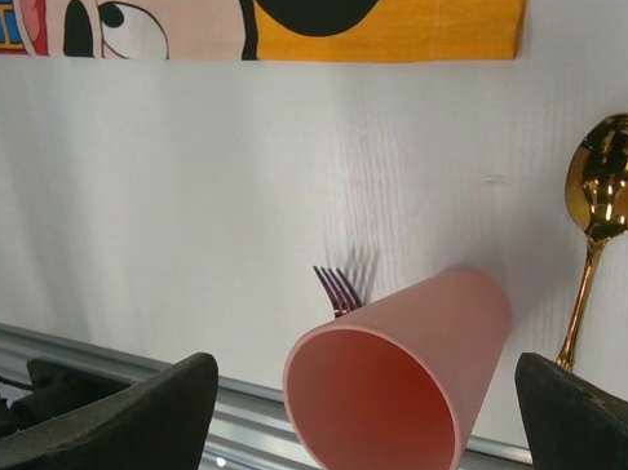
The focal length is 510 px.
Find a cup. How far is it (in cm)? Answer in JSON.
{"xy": [387, 382], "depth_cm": 27.0}
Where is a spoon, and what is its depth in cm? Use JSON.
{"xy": [614, 176], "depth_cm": 22.2}
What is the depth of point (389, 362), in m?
0.275
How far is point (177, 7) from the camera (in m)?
0.348
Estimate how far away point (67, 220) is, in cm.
49.7
